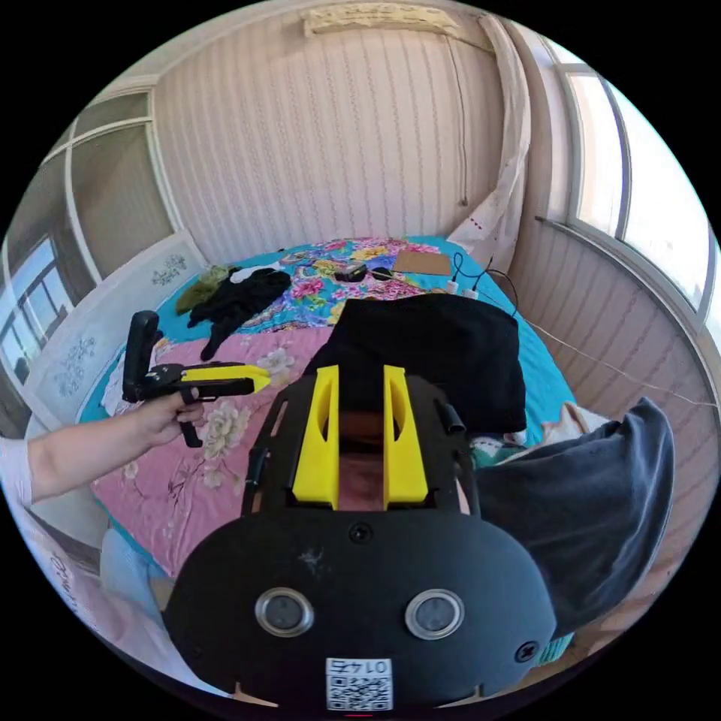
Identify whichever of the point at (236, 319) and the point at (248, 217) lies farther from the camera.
point at (248, 217)
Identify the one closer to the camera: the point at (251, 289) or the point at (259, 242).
point at (251, 289)
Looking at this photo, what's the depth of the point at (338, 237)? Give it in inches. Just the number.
50.3
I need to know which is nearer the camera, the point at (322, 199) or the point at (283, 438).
point at (283, 438)
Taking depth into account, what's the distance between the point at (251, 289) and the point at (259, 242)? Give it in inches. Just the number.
34.7
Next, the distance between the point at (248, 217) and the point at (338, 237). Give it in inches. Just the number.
26.3
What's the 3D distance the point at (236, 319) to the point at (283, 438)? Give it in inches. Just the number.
30.9
